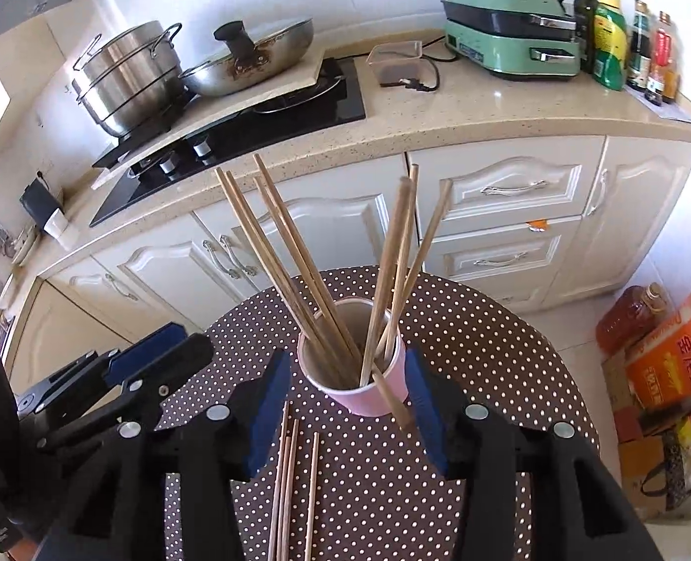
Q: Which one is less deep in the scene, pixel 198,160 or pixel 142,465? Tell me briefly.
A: Looks like pixel 142,465.
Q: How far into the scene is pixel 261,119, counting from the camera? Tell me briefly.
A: Pixel 261,119 sits about 22.3in away.
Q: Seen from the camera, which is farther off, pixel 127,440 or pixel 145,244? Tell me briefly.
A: The farther one is pixel 145,244.
